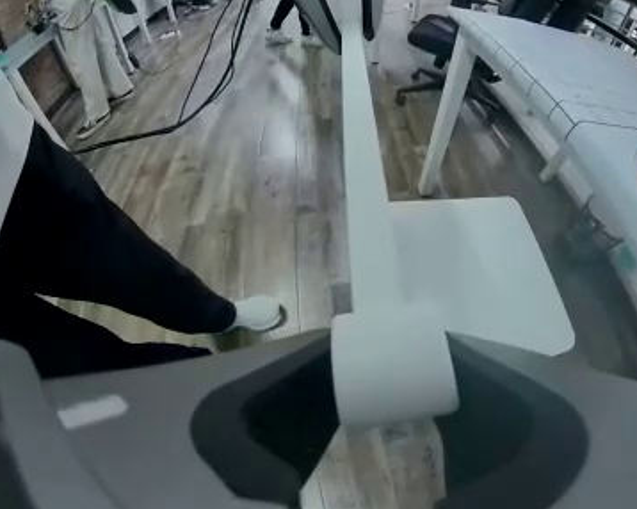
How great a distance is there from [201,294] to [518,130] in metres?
1.796

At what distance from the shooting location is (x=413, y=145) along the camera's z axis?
124.9 centimetres

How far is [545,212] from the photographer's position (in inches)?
38.05

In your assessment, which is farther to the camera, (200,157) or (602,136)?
(200,157)

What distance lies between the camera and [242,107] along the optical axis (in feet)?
5.065

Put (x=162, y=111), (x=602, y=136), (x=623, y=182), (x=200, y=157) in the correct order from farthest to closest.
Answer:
(x=162, y=111), (x=200, y=157), (x=602, y=136), (x=623, y=182)

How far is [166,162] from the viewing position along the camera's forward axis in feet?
4.555

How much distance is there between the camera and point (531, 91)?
300mm

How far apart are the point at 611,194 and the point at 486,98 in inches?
57.31

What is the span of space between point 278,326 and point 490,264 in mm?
721

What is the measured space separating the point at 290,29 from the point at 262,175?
1999 mm

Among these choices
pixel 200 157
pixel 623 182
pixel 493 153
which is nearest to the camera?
pixel 623 182

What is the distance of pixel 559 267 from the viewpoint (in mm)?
851

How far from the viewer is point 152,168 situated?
4.541 ft

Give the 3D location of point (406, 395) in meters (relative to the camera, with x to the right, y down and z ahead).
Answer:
(0.024, 0.044, 0.076)

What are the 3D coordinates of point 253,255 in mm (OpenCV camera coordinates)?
(-253, 6, 1085)

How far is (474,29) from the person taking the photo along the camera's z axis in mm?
400

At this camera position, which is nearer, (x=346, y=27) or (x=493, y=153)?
(x=346, y=27)

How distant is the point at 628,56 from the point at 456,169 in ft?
2.994

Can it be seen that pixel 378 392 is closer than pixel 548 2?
Yes

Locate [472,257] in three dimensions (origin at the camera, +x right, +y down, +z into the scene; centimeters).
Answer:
(29.6, 1.4, 47.0)

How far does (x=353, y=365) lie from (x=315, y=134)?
144.3cm

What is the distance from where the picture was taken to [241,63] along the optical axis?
73.41 inches
